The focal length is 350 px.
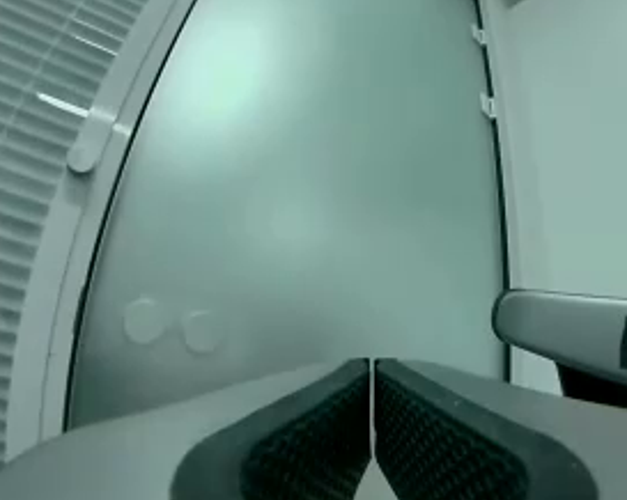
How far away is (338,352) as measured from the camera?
0.510 meters

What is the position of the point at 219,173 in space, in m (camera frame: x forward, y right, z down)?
(0.441, -0.124, -0.097)

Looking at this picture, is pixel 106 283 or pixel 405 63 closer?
pixel 106 283

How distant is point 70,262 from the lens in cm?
32.9

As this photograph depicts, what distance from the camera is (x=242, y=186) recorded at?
45.6 centimetres

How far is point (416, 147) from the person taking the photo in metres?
0.668

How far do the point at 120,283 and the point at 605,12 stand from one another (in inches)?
62.46

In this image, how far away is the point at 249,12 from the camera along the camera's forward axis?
474 millimetres

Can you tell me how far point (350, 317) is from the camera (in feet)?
1.737

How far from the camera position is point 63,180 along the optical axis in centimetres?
33.1

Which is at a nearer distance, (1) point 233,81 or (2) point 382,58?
(1) point 233,81

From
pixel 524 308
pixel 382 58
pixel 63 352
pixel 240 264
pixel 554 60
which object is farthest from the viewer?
pixel 554 60

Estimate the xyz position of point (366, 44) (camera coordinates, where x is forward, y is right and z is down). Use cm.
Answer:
(61.6, 9.8, -41.4)

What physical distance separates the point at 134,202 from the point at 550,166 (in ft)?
3.785

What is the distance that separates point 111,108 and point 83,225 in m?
0.136

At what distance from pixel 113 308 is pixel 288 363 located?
22.5 centimetres

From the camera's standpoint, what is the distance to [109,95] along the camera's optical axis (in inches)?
14.06

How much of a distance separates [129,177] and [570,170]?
1157 mm

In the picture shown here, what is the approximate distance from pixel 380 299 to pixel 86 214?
430mm

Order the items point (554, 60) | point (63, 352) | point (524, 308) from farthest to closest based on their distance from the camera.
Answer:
point (554, 60), point (63, 352), point (524, 308)

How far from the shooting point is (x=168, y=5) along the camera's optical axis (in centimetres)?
39.4

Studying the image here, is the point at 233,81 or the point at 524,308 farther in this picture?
the point at 233,81

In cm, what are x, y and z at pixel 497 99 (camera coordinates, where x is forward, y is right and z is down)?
(90.4, 56.2, -45.7)
